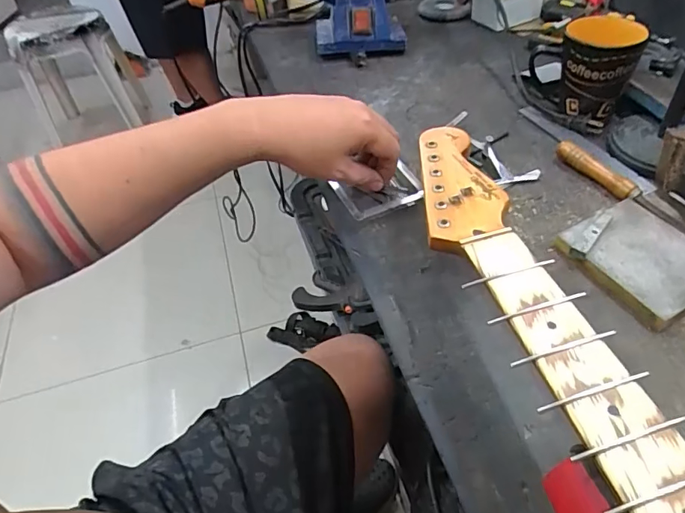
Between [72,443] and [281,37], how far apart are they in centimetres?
107.9

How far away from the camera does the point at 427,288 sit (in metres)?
0.436

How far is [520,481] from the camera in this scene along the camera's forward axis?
31.2 cm

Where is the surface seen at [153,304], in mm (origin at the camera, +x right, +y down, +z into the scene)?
(-579, 149, 1563)

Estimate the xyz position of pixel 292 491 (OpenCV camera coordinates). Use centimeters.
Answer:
(-5.0, 24.0, 50.3)

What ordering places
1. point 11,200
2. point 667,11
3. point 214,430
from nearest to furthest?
point 11,200 < point 214,430 < point 667,11

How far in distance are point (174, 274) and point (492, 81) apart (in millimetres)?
1182

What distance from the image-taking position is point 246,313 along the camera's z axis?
59.31 inches

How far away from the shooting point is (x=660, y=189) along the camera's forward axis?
1.559ft

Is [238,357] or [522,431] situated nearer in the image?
[522,431]

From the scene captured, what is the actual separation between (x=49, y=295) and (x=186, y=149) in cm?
139.3

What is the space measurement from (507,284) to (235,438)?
357mm

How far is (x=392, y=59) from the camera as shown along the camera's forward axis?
75.2 cm

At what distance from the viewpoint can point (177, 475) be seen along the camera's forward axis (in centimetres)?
50.1

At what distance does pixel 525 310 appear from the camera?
30.1cm

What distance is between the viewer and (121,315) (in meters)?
1.568

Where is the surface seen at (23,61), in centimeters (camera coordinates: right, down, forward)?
(-118.9, -73.3, 194.8)

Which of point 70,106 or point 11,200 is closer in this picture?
point 11,200

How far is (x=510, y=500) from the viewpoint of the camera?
0.305 meters

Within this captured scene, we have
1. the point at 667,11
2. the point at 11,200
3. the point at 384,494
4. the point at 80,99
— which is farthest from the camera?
the point at 80,99

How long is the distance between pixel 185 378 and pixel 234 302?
0.284 meters

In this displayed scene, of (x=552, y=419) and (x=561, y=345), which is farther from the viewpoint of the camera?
(x=552, y=419)

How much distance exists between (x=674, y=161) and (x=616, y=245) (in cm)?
12.2
